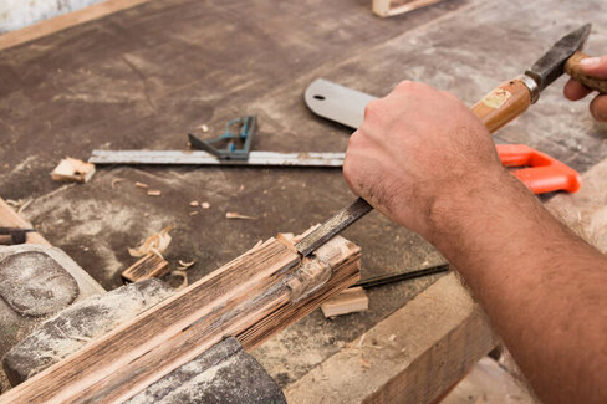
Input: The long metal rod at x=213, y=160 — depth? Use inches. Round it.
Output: 38 in
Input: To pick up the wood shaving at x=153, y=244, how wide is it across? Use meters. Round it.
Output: 0.02 m
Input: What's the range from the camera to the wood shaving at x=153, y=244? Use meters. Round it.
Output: 0.88 m
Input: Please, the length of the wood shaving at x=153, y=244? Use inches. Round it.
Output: 2 in
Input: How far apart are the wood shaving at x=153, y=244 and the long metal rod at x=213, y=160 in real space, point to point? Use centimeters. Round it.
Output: 13 cm
